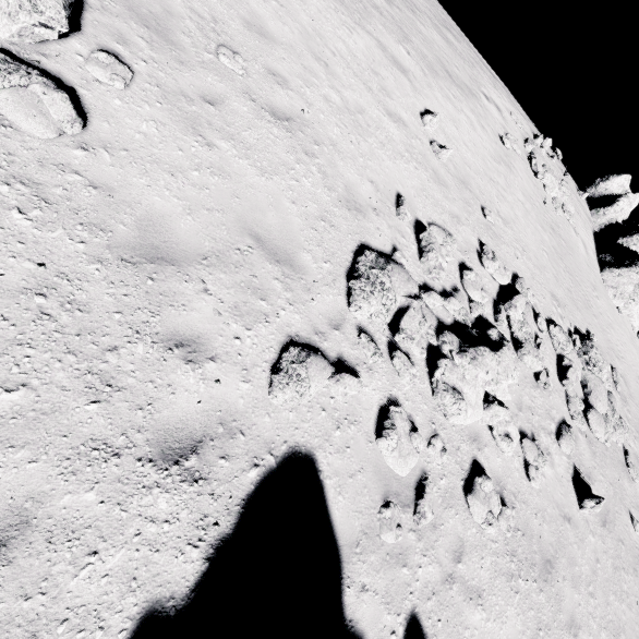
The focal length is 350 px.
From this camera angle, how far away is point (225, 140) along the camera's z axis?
18.4 feet

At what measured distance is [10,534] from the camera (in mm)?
2681

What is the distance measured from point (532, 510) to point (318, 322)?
6396mm

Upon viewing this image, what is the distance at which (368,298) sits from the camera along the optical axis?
5917 millimetres

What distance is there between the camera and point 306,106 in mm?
7394

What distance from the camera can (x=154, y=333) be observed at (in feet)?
12.6

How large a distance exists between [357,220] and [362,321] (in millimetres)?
2246

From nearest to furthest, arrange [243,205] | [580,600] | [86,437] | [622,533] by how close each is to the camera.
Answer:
[86,437]
[243,205]
[580,600]
[622,533]

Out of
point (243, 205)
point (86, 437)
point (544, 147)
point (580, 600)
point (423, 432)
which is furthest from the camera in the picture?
point (544, 147)

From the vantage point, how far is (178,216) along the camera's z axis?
4.56 m

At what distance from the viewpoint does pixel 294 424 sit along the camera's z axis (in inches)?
177

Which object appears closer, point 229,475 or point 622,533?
point 229,475

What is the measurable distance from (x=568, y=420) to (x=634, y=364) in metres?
12.5

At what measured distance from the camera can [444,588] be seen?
509 centimetres

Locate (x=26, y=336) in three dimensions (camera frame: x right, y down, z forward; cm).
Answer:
(-259, 15, 317)

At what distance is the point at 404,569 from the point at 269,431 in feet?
9.10

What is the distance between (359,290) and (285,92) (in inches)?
176

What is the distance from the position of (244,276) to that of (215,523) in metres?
2.95

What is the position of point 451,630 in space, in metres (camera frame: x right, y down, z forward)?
(1.90, 4.45, 4.91)

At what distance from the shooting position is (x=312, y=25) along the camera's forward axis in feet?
28.8

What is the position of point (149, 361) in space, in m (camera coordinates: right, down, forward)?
(-1.77, 0.44, 3.71)

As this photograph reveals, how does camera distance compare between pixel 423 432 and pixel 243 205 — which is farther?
pixel 423 432

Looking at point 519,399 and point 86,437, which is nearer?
point 86,437
